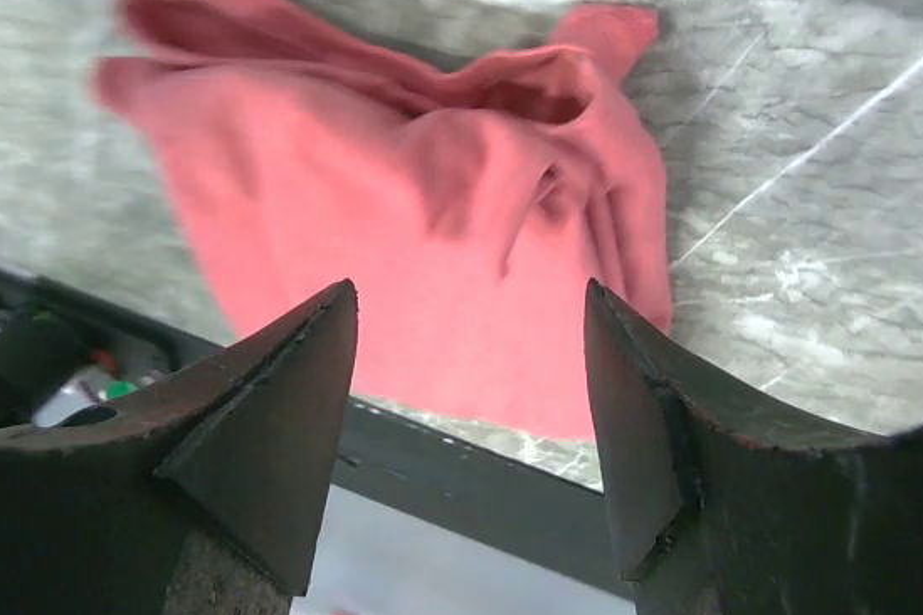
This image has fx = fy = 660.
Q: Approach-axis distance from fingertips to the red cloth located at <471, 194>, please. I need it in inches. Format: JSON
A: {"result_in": 2.4}
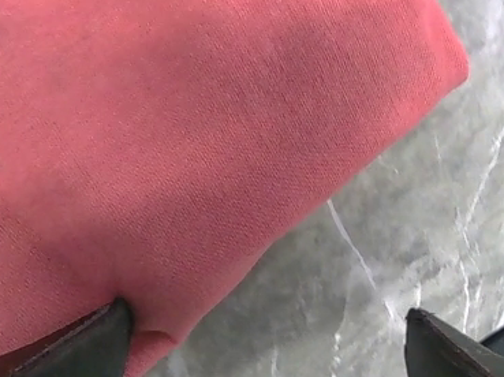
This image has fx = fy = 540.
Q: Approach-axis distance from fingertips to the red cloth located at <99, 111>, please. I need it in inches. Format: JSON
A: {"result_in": 0.9}
